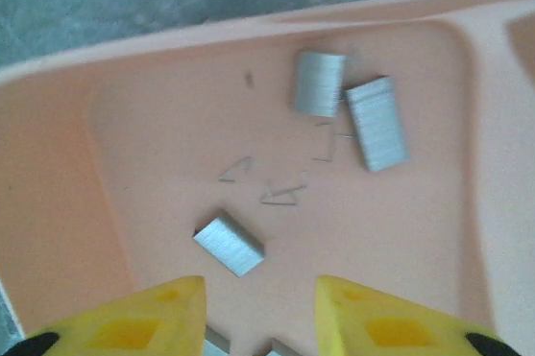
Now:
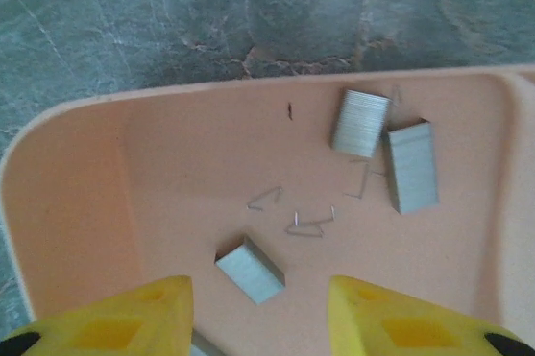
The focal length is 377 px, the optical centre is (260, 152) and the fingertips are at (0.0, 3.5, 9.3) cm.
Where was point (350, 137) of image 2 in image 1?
[311, 100]
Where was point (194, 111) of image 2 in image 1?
[155, 87]
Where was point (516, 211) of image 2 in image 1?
[487, 162]
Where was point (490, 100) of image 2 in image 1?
[446, 49]
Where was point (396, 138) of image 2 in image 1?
[357, 95]
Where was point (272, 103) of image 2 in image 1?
[230, 72]
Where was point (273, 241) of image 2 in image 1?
[249, 213]
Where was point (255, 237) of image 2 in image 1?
[231, 210]
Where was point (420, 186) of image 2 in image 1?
[387, 143]
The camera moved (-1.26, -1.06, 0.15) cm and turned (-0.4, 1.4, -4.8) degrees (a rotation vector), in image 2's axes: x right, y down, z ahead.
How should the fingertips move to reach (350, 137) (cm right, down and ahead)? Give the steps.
Match in image 1: (311, 100)
Lens distortion: small
Corrected for the turn = (311, 100) rotated by (0.4, -1.4, 4.8) degrees = (306, 102)
Parallax in x = 306 − 350 = -44 px
Pixels from centre = 306 − 260 = 46 px
Depth = (focal length × move right − pixels from centre × move ahead) / parallax = (377 × (-1.26) − 46 × 0.15) / (-44) = (-475.02 − 6.9) / (-44) = -481.92 / (-44) = 11.0 cm
Right of the camera = (x − centre x) × depth / focal length = (350 − 260) × 11.0 / 377 = 2.6 cm
Down from the camera = (y − centre y) × depth / focal length = (137 − 152) × 11.0 / 377 = -0.4 cm
From the fingertips = (right, down, depth) − fingertips = (2.6, -0.4, 11.0) − (0.0, 3.5, 9.3) = (2.6, -3.9, 1.7) cm
Between the fingers? no
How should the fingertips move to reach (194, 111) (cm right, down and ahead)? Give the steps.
Match in image 1: (155, 87)
Lens distortion: small
Corrected for the turn = (155, 87) rotated by (0.4, -1.4, 4.8) degrees = (151, 75)
Parallax in x = 151 − 194 = -43 px
Pixels from centre = 151 − 260 = -109 px
Depth = (focal length × move right − pixels from centre × move ahead) / parallax = (377 × (-1.26) − (-109) × 0.15) / (-43) = (-475.02 − (-16.35)) / (-43) = -458.67 / (-43) = 10.7 cm
Right of the camera = (x − centre x) × depth / focal length = (194 − 260) × 10.7 / 377 = -1.9 cm
Down from the camera = (y − centre y) × depth / focal length = (111 − 152) × 10.7 / 377 = -1.2 cm
From the fingertips = (right, down, depth) − fingertips = (-1.9, -1.2, 10.7) − (0.0, 3.5, 9.3) = (-1.9, -4.7, 1.4) cm
Between the fingers? no
